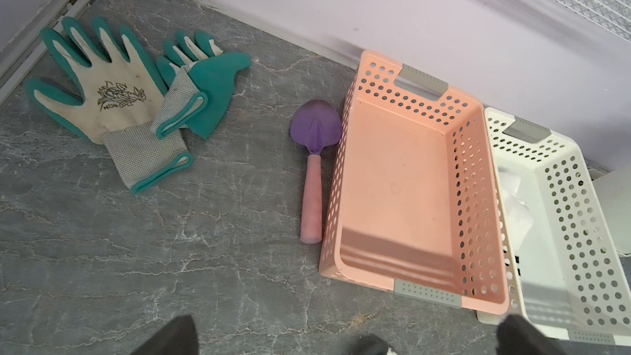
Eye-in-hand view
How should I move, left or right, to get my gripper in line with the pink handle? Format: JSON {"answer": "left"}
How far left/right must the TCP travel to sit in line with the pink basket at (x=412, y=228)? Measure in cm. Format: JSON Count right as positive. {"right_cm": 10.1}
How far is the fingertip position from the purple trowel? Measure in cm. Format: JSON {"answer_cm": 34.0}
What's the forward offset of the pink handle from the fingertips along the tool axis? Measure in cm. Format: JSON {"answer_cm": 23.8}
